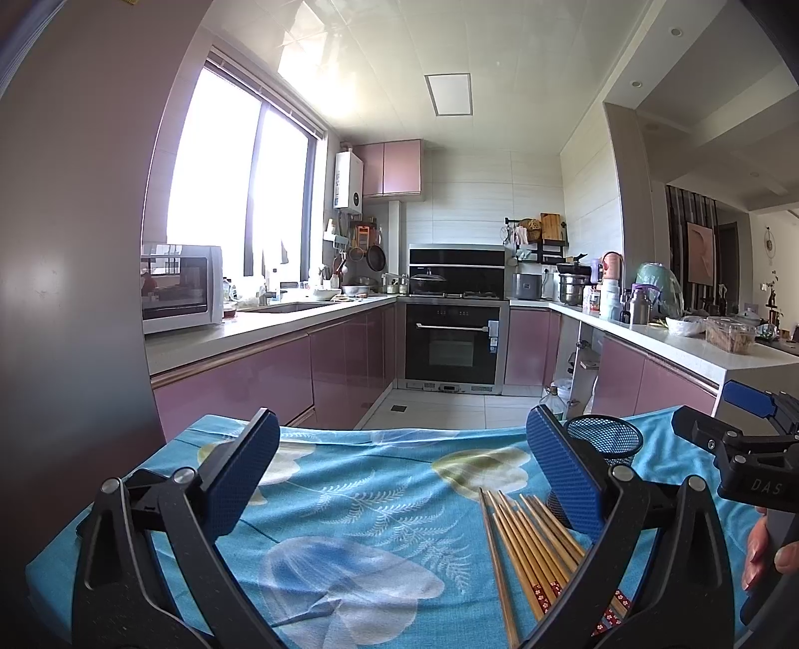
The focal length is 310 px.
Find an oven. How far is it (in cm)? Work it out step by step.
Pixel: (453, 341)
Endpoints: (399, 341), (506, 347)
Span in pixels = sqrt((506 - 399)^2 + (347 - 341)^2) = 107 px
Real span: about 88.3 cm
Depth = focal length * real span / span in pixels = 310 * 88.3 / 107 = 255.8 cm
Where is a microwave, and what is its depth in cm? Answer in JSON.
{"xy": [179, 278], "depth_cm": 71.0}
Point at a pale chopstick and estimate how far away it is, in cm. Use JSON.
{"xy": [498, 571], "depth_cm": 18.5}
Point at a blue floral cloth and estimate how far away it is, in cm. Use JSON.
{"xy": [359, 537], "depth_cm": 23.8}
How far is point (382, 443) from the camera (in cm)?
41.3
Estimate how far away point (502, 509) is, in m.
0.273
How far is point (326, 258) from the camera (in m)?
2.444
